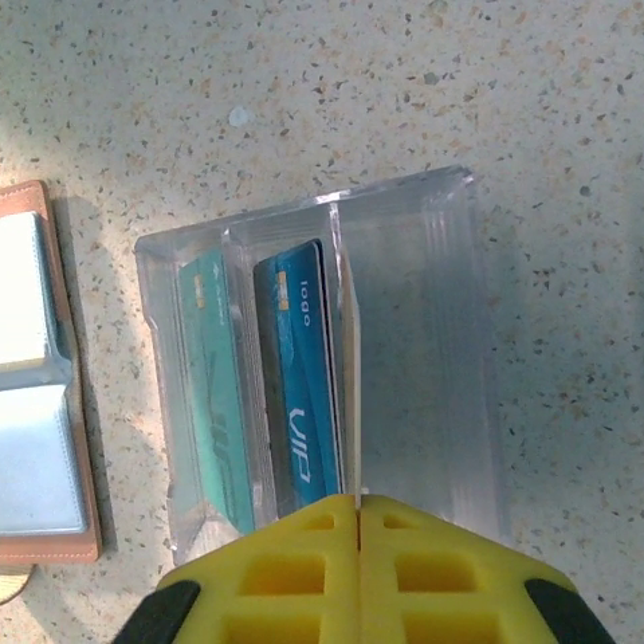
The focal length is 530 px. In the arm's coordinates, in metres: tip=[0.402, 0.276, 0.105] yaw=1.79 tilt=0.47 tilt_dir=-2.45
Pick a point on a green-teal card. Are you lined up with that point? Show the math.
Green-teal card: at (220, 391)
Going straight down, the gripper lands at: (418, 415)
Offset right in the picture ≈ -0.057 m
Offset up in the picture ≈ 0.013 m
Picture right, in the arm's axes = (cos(yaw), sin(yaw)) = (cos(1.79), sin(1.79)) = (-0.217, 0.976)
Picture up, in the arm's axes = (-sin(yaw), cos(yaw)) = (-0.976, -0.217)
Move = offset right × picture right + offset up × picture up = -0.057 × (-0.217, 0.976) + 0.013 × (-0.976, -0.217) = (0.000, -0.058) m
New position = tip + move = (0.402, 0.276) + (0.000, -0.058) = (0.402, 0.218) m
Length of the move = √(0.000² + (-0.058)²) = 0.058 m
Lined up (within 0.02 m)? 0.058 ≥ 0.02, so no
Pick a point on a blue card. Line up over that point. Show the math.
Blue card: at (299, 391)
Going straight down, the gripper lands at: (418, 415)
Offset right in the picture ≈ -0.029 m
Offset up in the picture ≈ 0.015 m
Picture right, in the arm's axes = (cos(yaw), sin(yaw)) = (cos(1.79), sin(1.79)) = (-0.217, 0.976)
Picture up, in the arm's axes = (-sin(yaw), cos(yaw)) = (-0.976, -0.217)
Move = offset right × picture right + offset up × picture up = -0.029 × (-0.217, 0.976) + 0.015 × (-0.976, -0.217) = (-0.008, -0.032) m
New position = tip + move = (0.402, 0.276) + (-0.008, -0.032) = (0.394, 0.244) m
Length of the move = √((-0.008)² + (-0.032)²) = 0.033 m
Already lined up (within 0.02 m)? 0.033 ≥ 0.02, so no
